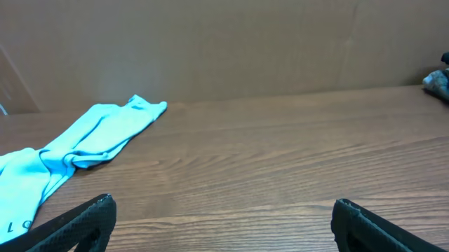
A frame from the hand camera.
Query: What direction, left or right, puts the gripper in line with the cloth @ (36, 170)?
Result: Left.
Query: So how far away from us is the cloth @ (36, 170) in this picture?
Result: 0.355 meters.
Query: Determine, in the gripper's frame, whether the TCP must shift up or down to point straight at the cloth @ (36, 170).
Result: Down.
